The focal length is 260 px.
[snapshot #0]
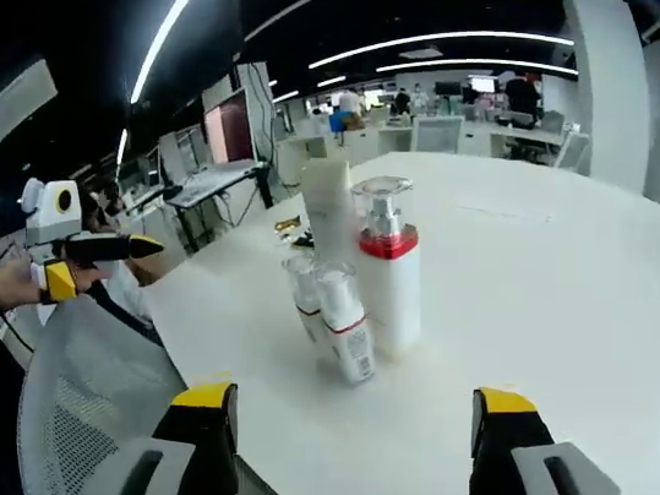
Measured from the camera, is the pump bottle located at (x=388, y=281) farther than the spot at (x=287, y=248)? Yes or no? no
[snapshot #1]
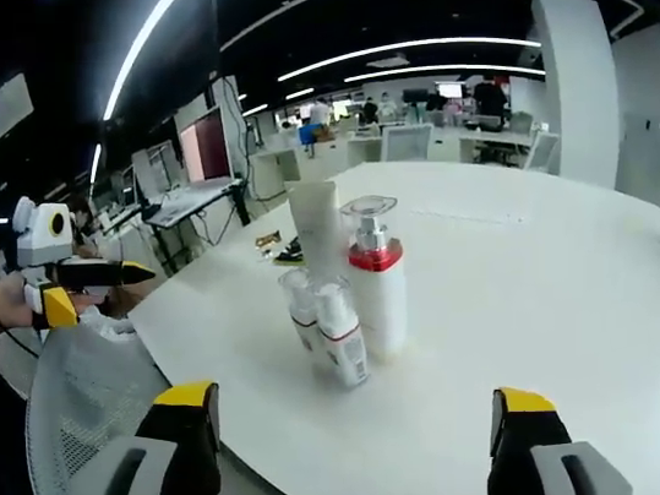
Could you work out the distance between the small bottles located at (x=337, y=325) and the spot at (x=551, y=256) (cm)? Roughly 41.1 centimetres.
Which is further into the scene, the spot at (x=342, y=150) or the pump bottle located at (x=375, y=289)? The spot at (x=342, y=150) is further.
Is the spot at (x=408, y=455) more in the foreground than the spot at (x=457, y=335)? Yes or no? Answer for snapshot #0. yes
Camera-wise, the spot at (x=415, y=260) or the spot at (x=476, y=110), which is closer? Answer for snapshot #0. I'd say the spot at (x=415, y=260).
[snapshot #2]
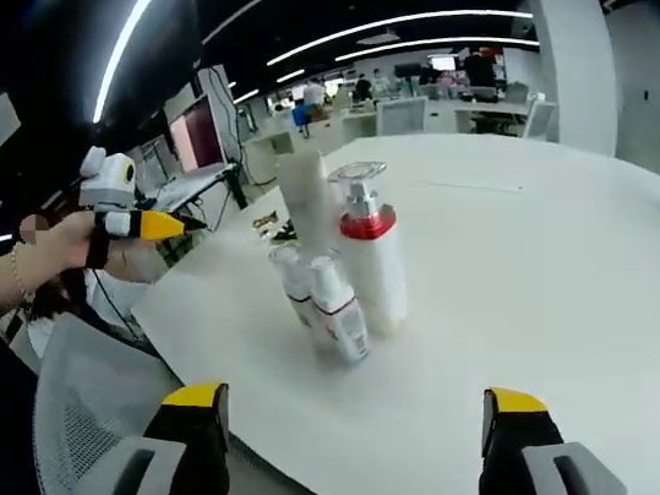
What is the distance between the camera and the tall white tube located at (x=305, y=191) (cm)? The depth is 20.3 centimetres.
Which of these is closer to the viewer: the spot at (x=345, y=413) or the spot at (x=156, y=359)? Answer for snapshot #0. The spot at (x=345, y=413) is the nearer one.
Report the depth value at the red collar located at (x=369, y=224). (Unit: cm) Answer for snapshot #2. Around 18.8 centimetres.
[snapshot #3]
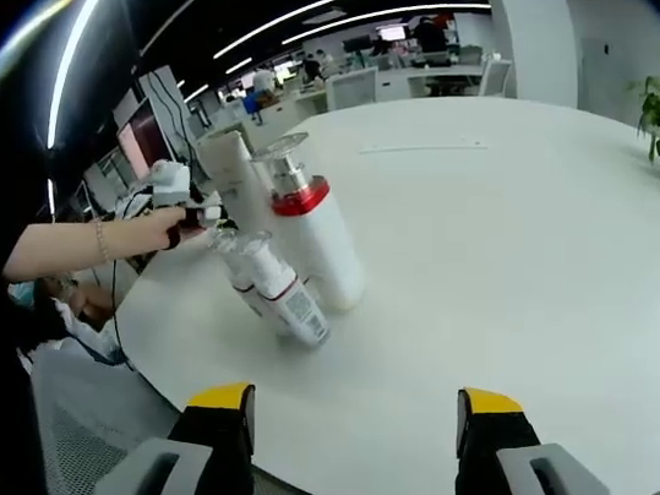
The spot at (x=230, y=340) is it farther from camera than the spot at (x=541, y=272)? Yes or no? yes
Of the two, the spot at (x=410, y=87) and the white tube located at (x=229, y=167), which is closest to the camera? It's the white tube located at (x=229, y=167).
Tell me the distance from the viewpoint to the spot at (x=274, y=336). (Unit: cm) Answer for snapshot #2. It's about 29.4 centimetres away.
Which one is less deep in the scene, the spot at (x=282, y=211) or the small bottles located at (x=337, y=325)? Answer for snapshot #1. The small bottles located at (x=337, y=325) is closer to the camera.
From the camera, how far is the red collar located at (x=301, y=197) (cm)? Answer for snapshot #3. Close to 17.5 centimetres.
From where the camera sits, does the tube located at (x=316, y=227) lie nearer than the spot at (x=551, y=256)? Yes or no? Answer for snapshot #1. yes
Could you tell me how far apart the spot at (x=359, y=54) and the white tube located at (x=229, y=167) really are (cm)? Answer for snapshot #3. approx 622.9 centimetres
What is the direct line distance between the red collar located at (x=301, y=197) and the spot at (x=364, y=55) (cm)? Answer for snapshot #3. I'd say 619.8 centimetres.
